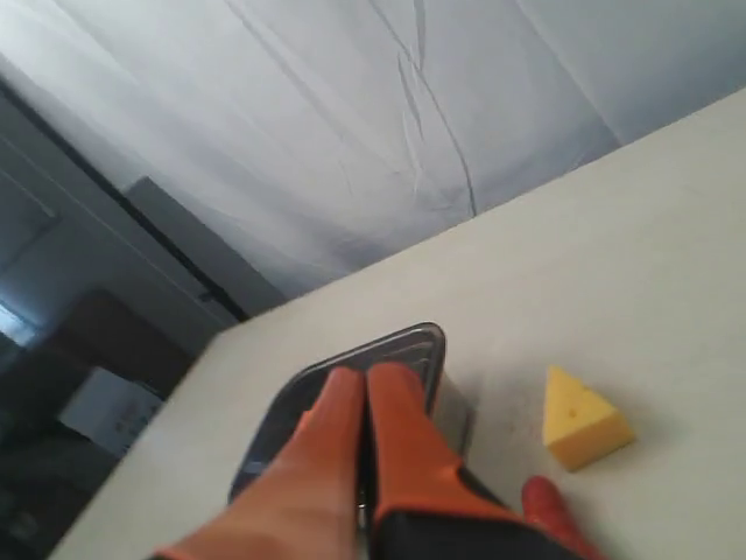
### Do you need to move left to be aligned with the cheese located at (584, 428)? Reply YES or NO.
NO

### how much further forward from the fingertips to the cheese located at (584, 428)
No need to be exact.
20 cm

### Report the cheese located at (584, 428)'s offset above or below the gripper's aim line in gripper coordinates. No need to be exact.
16 cm down

